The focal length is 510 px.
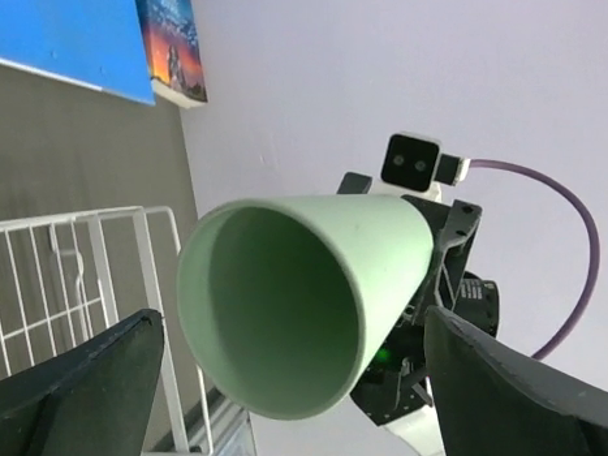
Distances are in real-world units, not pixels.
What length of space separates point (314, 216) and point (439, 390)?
7.3 centimetres

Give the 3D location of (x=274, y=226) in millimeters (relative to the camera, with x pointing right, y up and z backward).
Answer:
(-14, 1, -228)

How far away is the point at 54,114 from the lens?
1.782 ft

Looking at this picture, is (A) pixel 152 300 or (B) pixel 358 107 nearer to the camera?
(A) pixel 152 300

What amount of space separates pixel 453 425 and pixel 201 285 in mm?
123

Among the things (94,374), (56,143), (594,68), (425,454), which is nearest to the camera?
(94,374)

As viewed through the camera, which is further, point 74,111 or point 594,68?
point 594,68

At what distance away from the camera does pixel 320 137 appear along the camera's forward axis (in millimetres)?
859

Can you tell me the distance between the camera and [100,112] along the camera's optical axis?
0.630 m

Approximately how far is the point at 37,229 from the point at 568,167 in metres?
0.732

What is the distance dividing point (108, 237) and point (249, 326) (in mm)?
437

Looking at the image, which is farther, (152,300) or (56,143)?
(56,143)

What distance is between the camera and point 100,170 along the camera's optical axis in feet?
2.009

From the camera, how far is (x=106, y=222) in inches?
23.83

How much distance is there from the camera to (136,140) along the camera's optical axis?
701 mm

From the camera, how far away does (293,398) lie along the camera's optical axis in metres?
0.200

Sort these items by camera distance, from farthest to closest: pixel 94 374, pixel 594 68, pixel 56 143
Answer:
1. pixel 594 68
2. pixel 56 143
3. pixel 94 374

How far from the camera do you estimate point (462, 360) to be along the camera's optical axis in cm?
11.1

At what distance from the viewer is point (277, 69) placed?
2.839ft

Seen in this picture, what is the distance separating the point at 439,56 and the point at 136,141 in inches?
18.93

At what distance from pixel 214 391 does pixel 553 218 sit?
1.998 ft

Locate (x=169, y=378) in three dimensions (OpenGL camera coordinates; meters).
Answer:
(-0.136, -0.152, -0.502)

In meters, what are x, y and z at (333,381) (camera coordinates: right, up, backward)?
(0.012, -0.062, -0.202)
